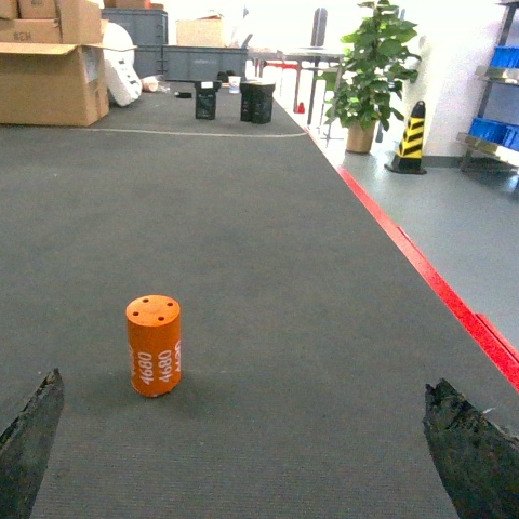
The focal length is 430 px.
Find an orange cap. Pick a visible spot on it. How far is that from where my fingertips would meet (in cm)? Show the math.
Where the fingertips would meet: at (241, 367), depth ≈ 10.1 cm
Orange cap: at (154, 346), depth ≈ 35.2 cm
Ahead = object depth − fingertip depth = 35.2 − 10.1 = 25.1 cm
Right of the fingertips ≈ -4.9 cm
Down from the fingertips ≈ 4.0 cm
Straight-line distance = √(ahead² + right² + down²) = √(25.1² + (-4.9)² + 4.0²) = 25.9 cm
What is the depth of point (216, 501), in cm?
29.6
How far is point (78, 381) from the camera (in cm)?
39.4
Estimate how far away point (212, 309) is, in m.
0.504
